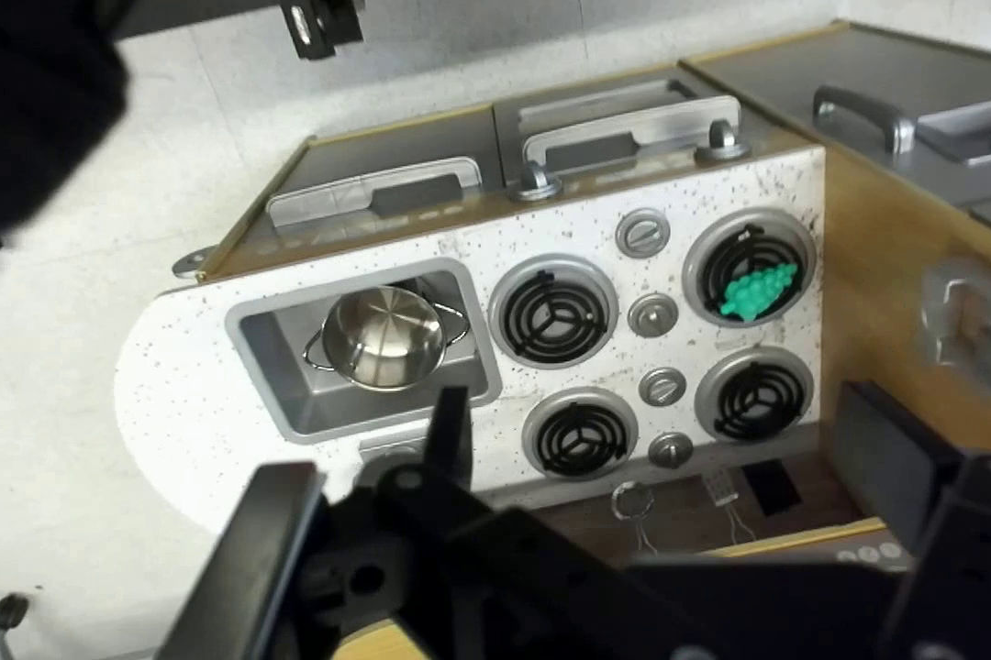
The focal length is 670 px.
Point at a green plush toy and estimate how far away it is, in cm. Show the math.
Location: (757, 292)
Opposite edges: (729, 316), (782, 263)
Size in the image = √((782 − 729)² + (316 − 263)²) = 75 px
True size ≈ 7.3 cm
Distance = focal length × true size ÷ size in the image = 670 × 7.3 ÷ 75 = 65.2 cm
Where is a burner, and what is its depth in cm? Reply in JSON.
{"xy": [741, 249], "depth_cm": 67.2}
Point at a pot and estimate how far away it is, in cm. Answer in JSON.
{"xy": [384, 338], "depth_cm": 72.6}
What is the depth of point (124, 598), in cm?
162.4
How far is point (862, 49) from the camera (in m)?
0.861
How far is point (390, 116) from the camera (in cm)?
111.6
